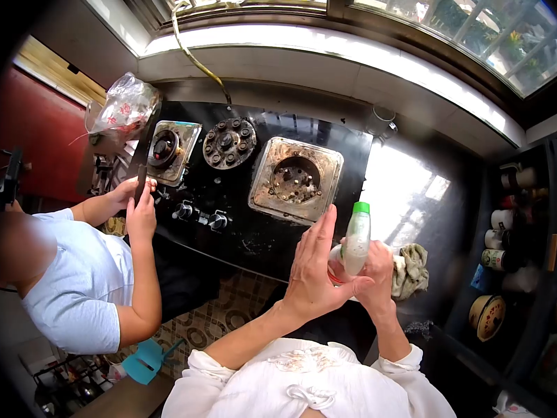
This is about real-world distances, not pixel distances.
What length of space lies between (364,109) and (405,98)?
0.148 m

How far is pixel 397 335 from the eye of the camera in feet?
0.915

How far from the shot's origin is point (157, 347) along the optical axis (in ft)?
3.802

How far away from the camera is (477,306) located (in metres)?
0.378

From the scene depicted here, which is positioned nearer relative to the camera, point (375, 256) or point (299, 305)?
point (299, 305)

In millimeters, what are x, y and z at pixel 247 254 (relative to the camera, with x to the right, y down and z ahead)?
(-79, 112, 523)

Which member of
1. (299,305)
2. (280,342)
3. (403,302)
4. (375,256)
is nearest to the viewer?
(299,305)

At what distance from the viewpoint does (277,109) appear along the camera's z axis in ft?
2.236

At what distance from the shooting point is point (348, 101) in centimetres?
60.9

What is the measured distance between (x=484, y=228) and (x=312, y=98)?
721mm

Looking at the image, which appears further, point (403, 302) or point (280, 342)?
point (403, 302)

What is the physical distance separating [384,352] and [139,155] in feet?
2.845

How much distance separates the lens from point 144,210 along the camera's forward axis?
420 millimetres

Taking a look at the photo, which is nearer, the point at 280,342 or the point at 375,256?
the point at 375,256

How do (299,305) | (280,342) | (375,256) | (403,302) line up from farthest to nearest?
(403,302), (280,342), (375,256), (299,305)

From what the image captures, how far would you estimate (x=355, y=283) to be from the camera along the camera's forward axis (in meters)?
0.245

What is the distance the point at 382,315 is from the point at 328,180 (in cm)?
33.7

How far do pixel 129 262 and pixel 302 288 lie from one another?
1.572 ft

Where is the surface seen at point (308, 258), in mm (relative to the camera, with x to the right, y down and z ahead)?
(39, 63, 268)

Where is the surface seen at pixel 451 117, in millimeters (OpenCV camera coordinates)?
(490, -280, 428)

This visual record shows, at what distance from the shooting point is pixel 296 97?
67.4cm

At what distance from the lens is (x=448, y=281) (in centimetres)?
55.1

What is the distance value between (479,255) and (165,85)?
54.58 inches
